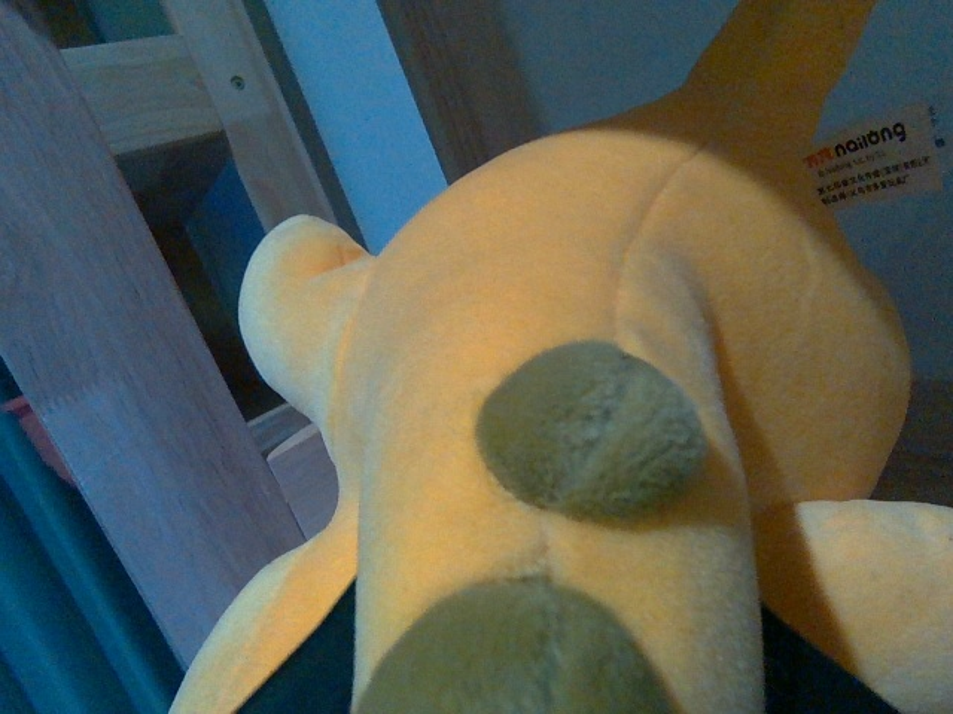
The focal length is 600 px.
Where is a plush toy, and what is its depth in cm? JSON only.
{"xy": [594, 298], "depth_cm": 7.5}
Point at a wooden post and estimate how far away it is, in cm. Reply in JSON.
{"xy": [119, 372], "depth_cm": 24.4}
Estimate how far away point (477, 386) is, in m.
0.07
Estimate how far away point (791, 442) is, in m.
0.10
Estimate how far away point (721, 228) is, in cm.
10.0
